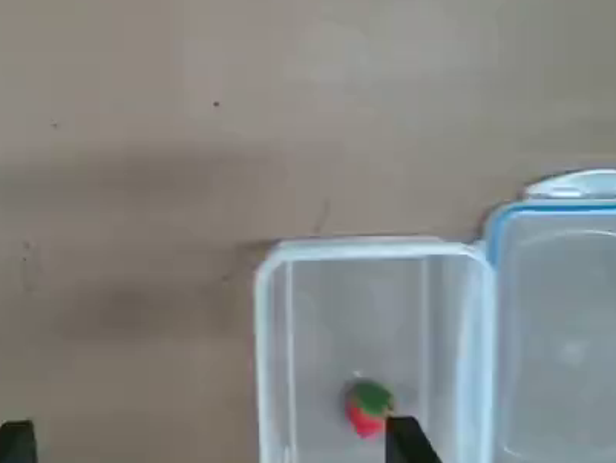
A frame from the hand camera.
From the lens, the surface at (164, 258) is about 39.2cm away.
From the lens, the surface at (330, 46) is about 37.5cm away.
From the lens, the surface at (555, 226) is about 40.4cm away.
